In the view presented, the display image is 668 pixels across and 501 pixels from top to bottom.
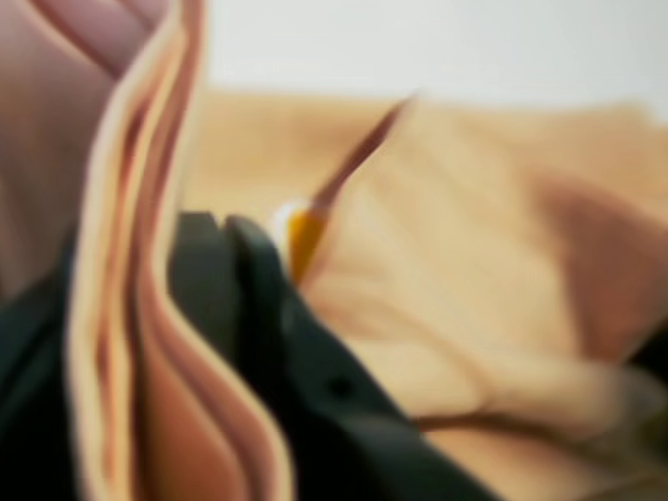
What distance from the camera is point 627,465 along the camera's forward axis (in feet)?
0.81

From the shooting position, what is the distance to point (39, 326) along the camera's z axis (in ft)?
0.29

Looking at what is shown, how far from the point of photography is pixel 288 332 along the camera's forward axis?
9.5cm

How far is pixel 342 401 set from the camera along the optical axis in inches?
3.41
